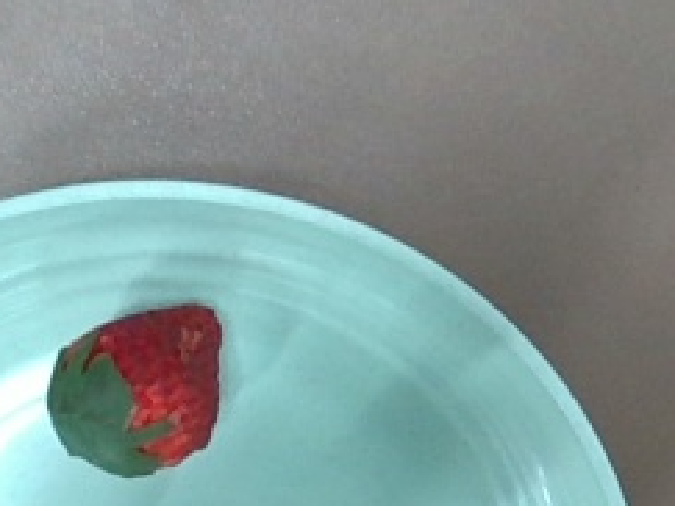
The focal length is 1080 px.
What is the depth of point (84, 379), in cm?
19.6
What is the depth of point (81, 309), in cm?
21.4
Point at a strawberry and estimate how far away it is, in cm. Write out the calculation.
Pixel: (137, 385)
Edges: (48, 410), (218, 379)
Apparent span = sqrt((218 - 48)^2 + (410 - 379)^2) = 173 px
True span ≈ 3.2 cm
Depth = focal length * true span / apparent span = 1080 * 3.2 / 173 = 20.0 cm
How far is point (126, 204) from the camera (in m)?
0.20
